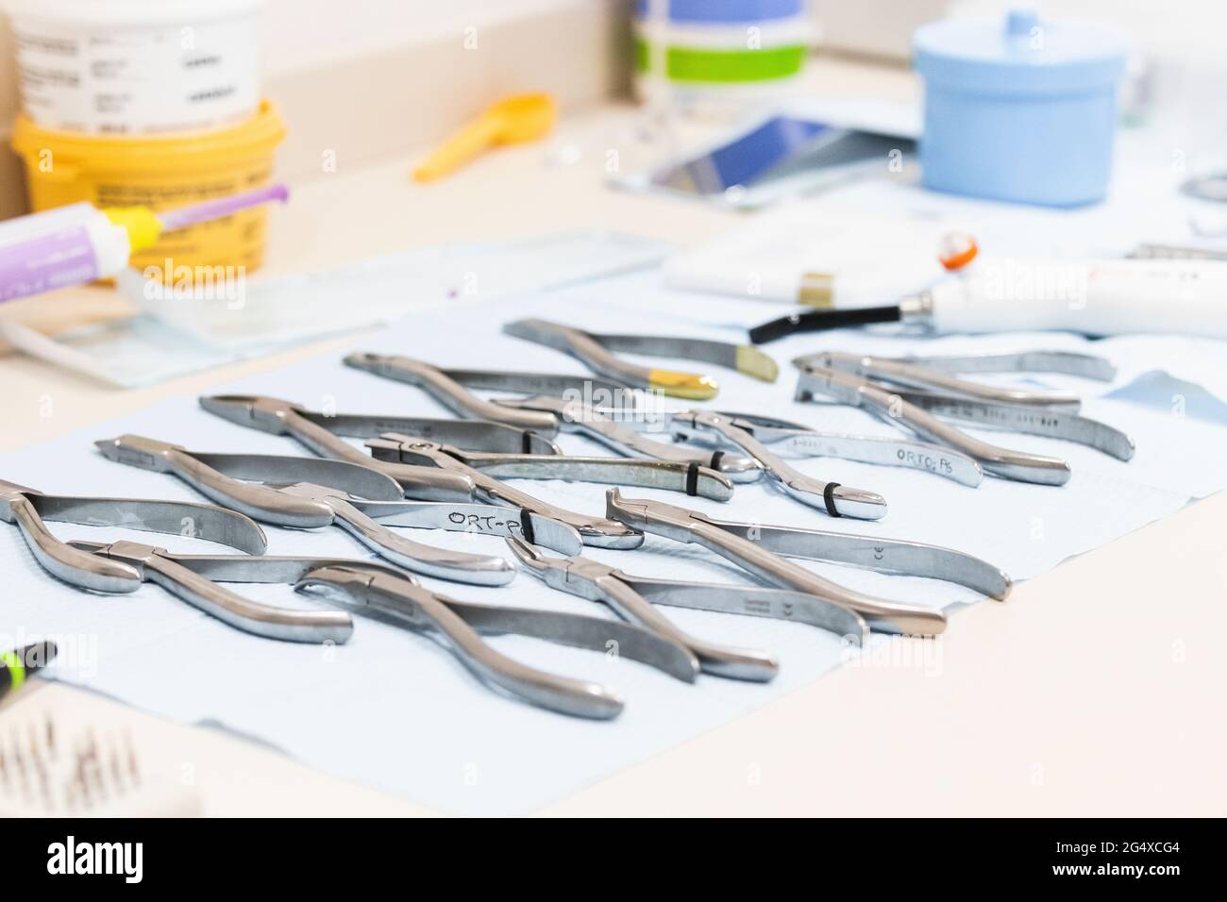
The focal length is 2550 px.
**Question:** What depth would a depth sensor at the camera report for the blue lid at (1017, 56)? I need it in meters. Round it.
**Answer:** 1.2 m

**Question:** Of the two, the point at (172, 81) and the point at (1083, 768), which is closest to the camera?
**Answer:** the point at (1083, 768)

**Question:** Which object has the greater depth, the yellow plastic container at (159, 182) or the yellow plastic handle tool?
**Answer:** the yellow plastic handle tool

